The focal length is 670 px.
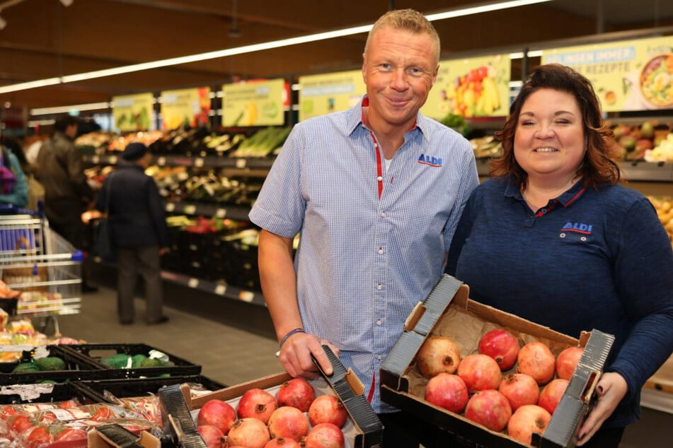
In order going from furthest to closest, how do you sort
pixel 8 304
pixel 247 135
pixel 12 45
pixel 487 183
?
pixel 12 45
pixel 247 135
pixel 8 304
pixel 487 183

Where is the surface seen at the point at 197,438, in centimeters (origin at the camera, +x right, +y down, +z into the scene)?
(-29, 45, 140)

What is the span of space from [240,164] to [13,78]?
9.80 m

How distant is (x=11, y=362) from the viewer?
2748mm

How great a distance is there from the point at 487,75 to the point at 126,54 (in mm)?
9028

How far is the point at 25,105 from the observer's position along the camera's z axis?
59.1 ft

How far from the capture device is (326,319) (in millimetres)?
1998

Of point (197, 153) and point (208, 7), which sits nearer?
point (197, 153)

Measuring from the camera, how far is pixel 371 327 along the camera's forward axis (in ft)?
6.41

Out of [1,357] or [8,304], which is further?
[8,304]

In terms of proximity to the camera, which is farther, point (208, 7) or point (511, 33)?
point (208, 7)

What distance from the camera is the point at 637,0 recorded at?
6.04m

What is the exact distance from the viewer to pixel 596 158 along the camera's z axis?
1719 millimetres

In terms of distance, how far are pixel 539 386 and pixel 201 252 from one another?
5.71 metres

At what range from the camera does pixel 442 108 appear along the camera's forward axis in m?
5.16

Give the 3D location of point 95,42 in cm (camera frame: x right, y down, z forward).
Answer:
(-425, -320, 1188)

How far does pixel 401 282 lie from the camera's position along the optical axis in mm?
1969

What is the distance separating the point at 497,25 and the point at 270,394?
6.67 metres

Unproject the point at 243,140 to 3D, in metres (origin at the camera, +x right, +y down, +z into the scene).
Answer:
(-0.97, -0.86, 6.98)

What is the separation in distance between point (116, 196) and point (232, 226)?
1.19m

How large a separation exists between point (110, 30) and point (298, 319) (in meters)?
11.1

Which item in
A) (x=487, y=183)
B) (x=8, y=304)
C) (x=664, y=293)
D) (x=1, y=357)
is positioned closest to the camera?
(x=664, y=293)

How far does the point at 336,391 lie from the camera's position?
5.12ft
